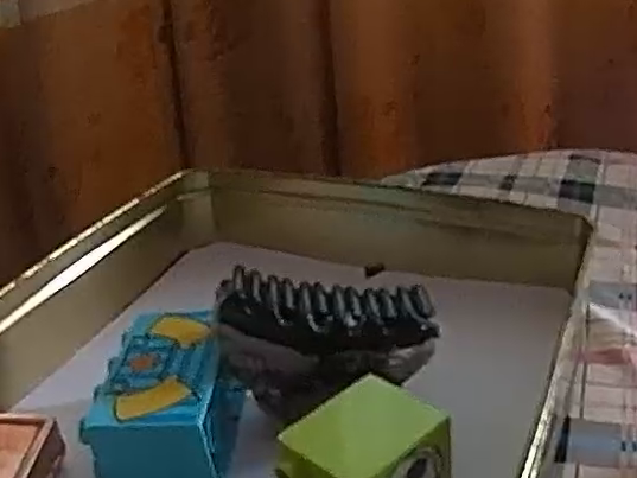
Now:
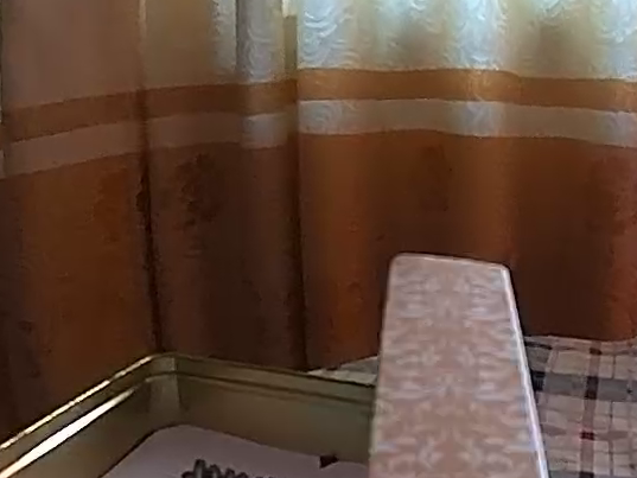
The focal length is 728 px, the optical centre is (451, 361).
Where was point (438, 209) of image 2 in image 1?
[475, 28]
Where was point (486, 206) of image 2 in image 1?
[525, 25]
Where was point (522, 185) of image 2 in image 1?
[563, 4]
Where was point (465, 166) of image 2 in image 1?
out of view
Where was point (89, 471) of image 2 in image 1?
[119, 297]
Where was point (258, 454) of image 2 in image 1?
[298, 269]
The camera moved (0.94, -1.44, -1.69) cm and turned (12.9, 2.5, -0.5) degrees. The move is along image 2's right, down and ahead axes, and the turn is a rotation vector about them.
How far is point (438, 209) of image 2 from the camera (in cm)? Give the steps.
Match in image 1: (475, 28)
Lens distortion: too large to triangulate
Depth ≈ 72.7 cm
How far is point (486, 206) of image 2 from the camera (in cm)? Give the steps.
Match in image 1: (525, 25)
Lens distortion: too large to triangulate
Depth ≈ 70.5 cm
